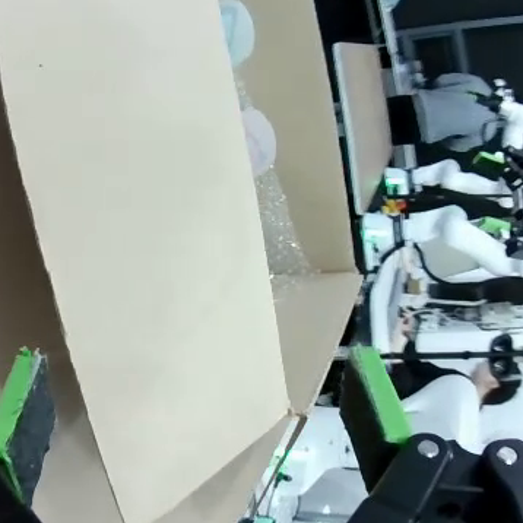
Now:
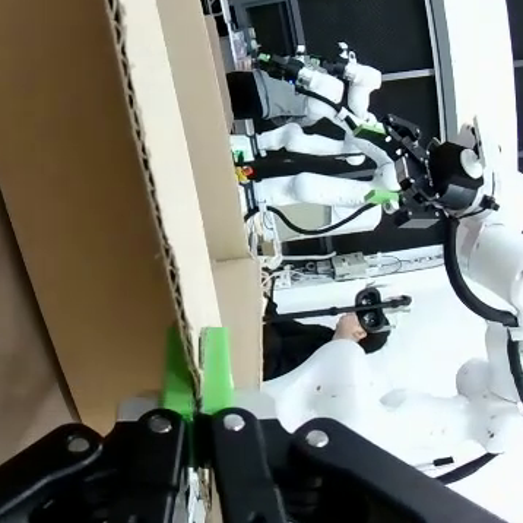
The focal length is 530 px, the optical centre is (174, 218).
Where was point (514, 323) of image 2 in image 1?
out of view
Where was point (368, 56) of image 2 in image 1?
out of view
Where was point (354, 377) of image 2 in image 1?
[459, 412]
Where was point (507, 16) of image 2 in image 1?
out of view
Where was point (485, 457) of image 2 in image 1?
out of view
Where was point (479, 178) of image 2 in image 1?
out of view
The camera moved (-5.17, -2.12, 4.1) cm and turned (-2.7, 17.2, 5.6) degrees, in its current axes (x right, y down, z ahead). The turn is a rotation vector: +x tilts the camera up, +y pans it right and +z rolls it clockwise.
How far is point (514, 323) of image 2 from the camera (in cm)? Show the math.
Same point in image 1: out of view, so can't triangulate
Estimated depth ≈ 65.8 cm
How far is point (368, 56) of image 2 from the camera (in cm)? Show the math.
Same point in image 1: out of view, so can't triangulate
Estimated depth ≈ 434.1 cm
